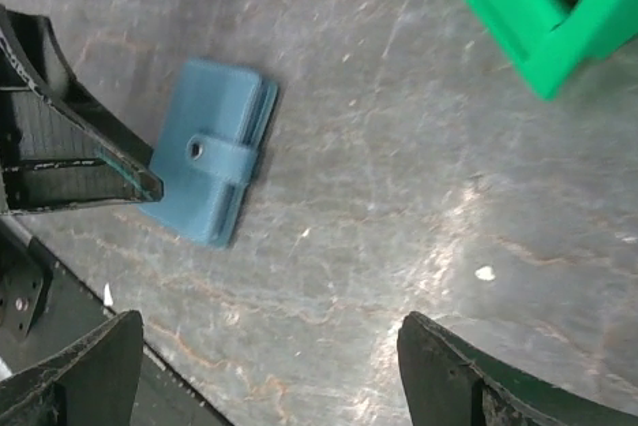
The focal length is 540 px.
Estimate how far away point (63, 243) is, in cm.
43.8
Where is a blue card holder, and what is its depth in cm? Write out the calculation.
Pixel: (206, 153)
Edges: (179, 233), (235, 68)
Size in the image = √((235 - 179)² + (233 - 68)²) = 174 px
Actual size ≈ 10.3 cm
Depth = focal length · actual size / size in the image = 540 · 10.3 / 174 = 32.0 cm
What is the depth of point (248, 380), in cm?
31.8
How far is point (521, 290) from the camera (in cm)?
23.0
